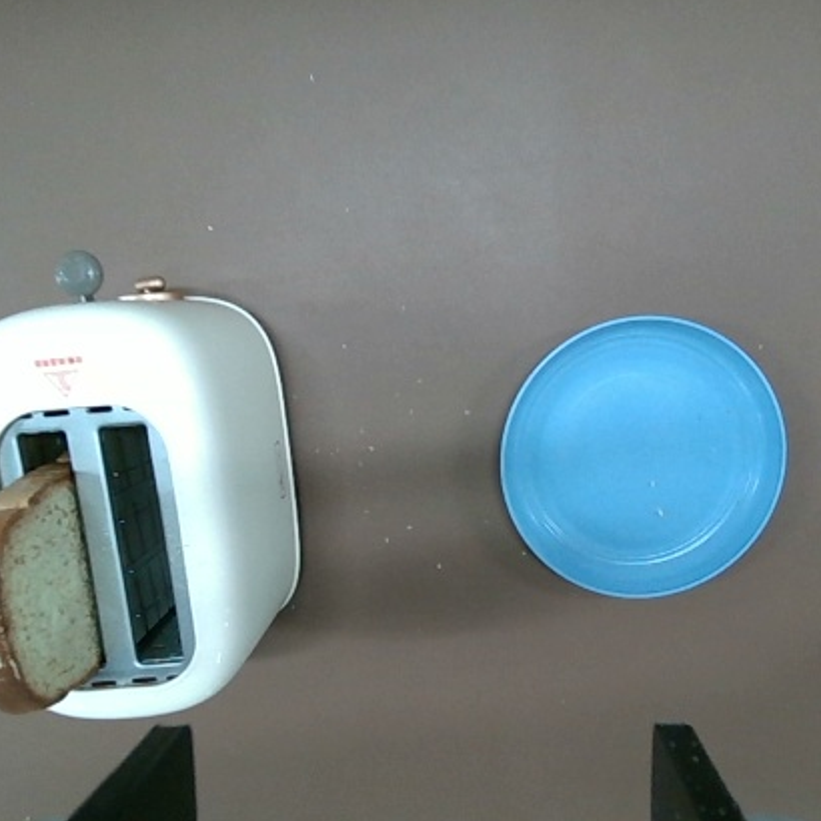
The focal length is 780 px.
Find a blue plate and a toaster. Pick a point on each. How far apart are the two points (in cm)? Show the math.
Blue plate: at (643, 457), depth ≈ 55.3 cm
Toaster: at (211, 483), depth ≈ 40.3 cm
Offset in the image plane ≈ 25.7 cm
Depth offset = 55.3 - 40.3 = 15.0 cm
Straight-line distance = √(offset in the image plane² + depth offset²) = √(25.7² + 15.0²) = 29.8 cm
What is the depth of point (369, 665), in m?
0.584
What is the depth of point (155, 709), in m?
0.415
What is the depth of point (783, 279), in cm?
53.9
